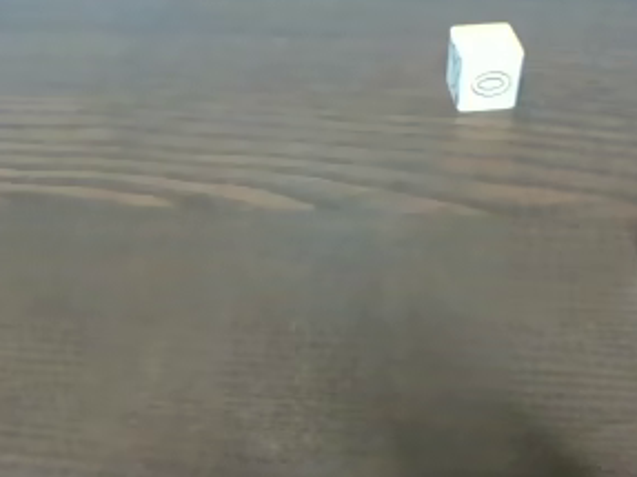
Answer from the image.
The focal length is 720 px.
Q: Which has the larger depth value, pixel column 100, row 187 or pixel column 547, row 282? Reply in plain English.
A: Pixel column 100, row 187 is the farther one.
Q: I'm trying to figure out how much farther back pixel column 571, row 225 is than pixel column 61, row 407. Any idea? Reply in plain English.
A: The gap is 4.8cm.
Q: closer one? pixel column 624, row 7 / pixel column 109, row 433
Reply in plain English.
A: It looks like pixel column 109, row 433 is nearer.
Q: Could you tell me how far apart pixel column 109, row 433 and pixel column 100, row 187 really are? Reply in plain English.
A: It's about 13.0cm.
Q: How far is pixel column 65, row 227 from where the picture was taken? Reply in plain English.
A: 31.8cm or so.
